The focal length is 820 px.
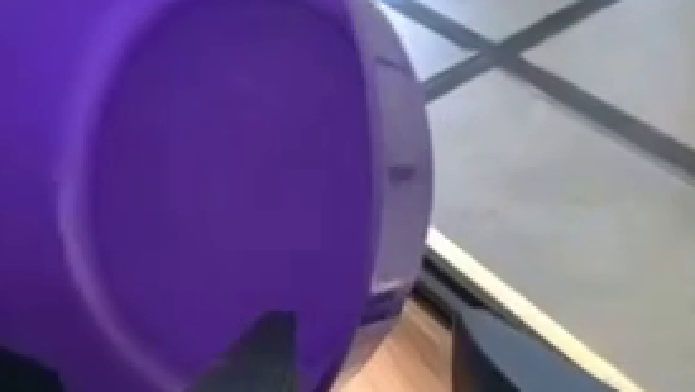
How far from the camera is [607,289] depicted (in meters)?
1.484

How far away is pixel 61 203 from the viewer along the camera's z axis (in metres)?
0.173

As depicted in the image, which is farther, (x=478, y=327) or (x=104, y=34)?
(x=104, y=34)

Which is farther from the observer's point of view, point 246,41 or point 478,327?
point 246,41

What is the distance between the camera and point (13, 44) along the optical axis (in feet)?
0.531

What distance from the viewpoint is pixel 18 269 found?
17.0 centimetres

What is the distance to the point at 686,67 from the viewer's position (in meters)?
1.953

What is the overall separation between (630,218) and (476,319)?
1.596m

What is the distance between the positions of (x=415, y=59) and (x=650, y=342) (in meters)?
0.960

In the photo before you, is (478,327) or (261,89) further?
(261,89)

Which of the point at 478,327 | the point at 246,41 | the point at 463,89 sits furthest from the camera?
the point at 463,89

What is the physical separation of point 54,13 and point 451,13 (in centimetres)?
212.0

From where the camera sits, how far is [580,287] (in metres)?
1.493

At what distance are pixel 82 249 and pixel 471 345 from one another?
0.345 feet

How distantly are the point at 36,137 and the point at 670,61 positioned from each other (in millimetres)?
2009

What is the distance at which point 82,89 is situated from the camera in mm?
170

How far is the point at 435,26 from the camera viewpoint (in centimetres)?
217.5

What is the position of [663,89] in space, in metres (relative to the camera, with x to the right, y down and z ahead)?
(0.714, -0.240, 1.897)

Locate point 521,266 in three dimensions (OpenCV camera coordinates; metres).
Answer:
(0.321, 0.132, 1.539)

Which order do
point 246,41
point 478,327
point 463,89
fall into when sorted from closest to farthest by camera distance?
point 478,327 < point 246,41 < point 463,89

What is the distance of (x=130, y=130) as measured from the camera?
6.76 inches

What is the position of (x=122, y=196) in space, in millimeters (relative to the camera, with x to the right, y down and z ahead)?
(-48, 0, 173)

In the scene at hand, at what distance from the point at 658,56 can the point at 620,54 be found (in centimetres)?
8.7
